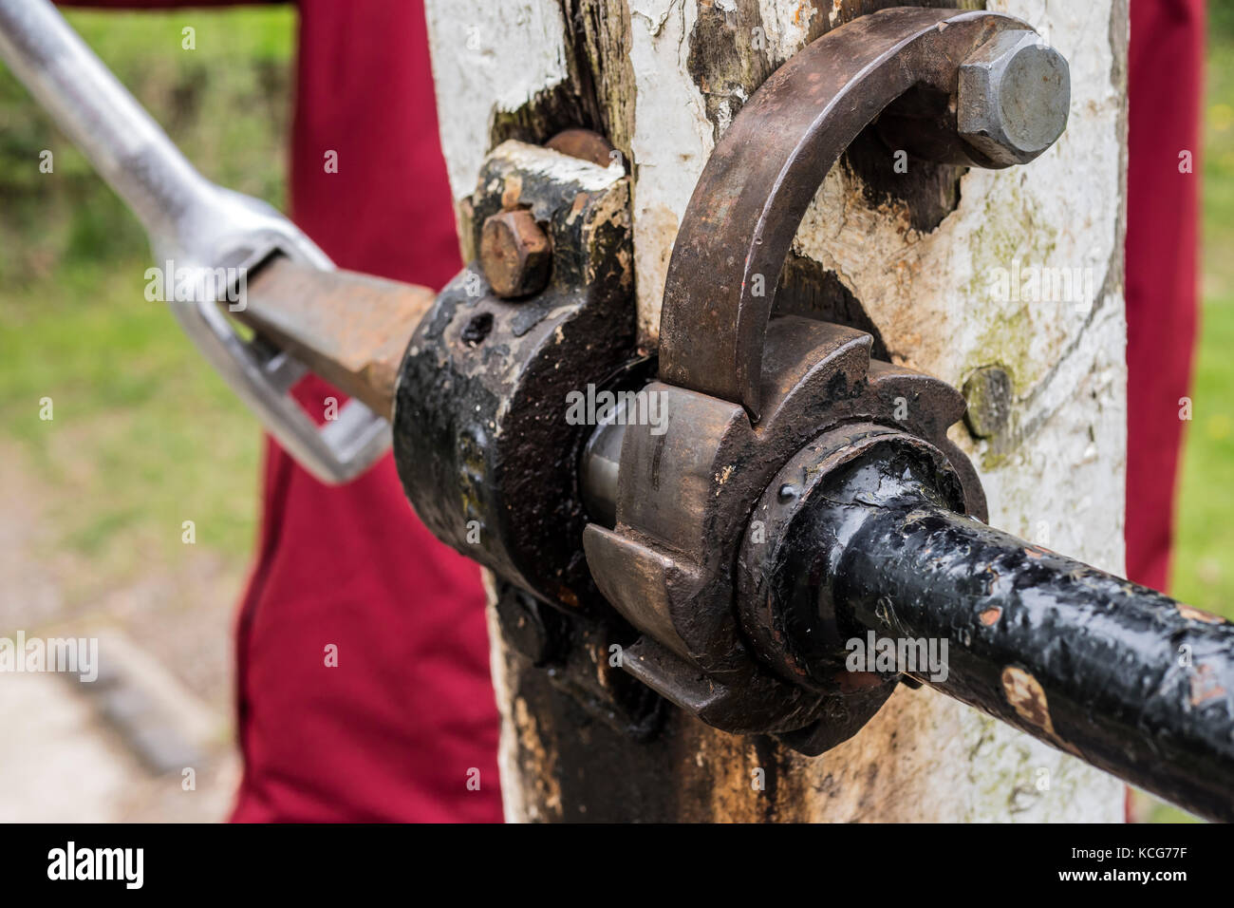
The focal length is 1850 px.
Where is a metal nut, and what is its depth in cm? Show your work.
Position in the image: (1013, 98)
Edge pixels: (999, 165), (1027, 31)
Apparent size = sqrt((1027 - 999)^2 + (165 - 31)^2) = 137 px
Actual size: about 3.2 cm
Depth = focal length * actual size / apparent size = 1850 * 3.2 / 137 = 43.2 cm
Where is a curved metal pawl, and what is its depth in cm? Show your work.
Position in the image: (790, 178)
Edge pixels: (661, 378), (912, 8)
Apparent size = sqrt((912 - 661)^2 + (378 - 8)^2) = 447 px
Actual size: about 10.2 cm
Depth = focal length * actual size / apparent size = 1850 * 10.2 / 447 = 42.2 cm
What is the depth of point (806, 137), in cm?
41.1
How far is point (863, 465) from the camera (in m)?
0.430
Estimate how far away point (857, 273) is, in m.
0.463
